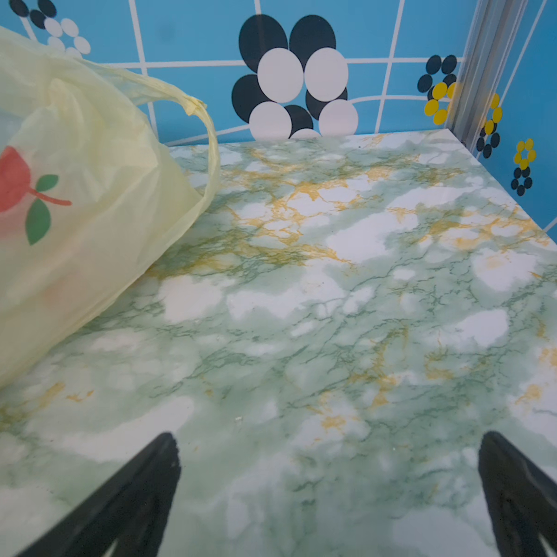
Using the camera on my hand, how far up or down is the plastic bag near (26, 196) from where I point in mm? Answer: 53 millimetres up.
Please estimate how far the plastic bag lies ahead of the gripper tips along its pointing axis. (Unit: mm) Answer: 80 millimetres.
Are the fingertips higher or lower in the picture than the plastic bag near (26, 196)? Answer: Lower.
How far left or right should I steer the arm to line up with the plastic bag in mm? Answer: 139 millimetres left.
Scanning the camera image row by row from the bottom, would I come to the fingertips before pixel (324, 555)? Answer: No.
